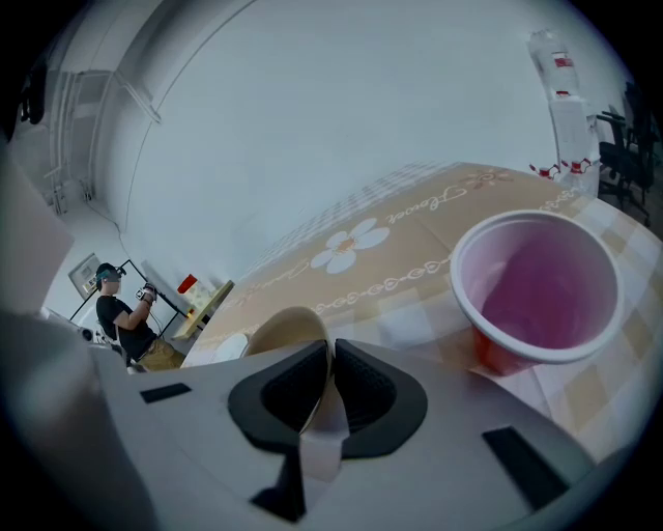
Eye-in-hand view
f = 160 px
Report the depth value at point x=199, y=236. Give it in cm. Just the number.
107.3
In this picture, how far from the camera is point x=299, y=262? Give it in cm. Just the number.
40.5
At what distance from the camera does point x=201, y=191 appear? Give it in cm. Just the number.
84.7
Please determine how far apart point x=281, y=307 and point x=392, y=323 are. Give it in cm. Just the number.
20.9
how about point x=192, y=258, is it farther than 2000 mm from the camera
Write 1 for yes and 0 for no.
0
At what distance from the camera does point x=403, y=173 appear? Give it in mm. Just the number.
539
